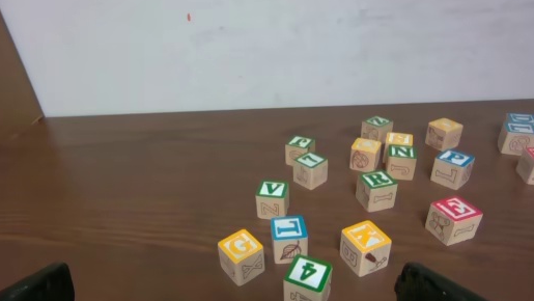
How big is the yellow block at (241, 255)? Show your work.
True span: about 4.3 cm
Edges: (228, 235), (255, 277)
Apparent span = sqrt((255 - 228)^2 + (277 - 235)^2) = 50 px
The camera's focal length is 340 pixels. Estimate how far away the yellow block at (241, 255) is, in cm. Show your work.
Depth = focal length * true span / apparent span = 340 * 4.3 / 50 = 29.2 cm
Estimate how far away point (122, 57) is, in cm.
61.0
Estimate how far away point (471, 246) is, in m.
0.299
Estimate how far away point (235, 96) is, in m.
0.615
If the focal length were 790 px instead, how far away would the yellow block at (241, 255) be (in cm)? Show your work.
Depth = focal length * true span / apparent span = 790 * 4.3 / 50 = 67.9 cm
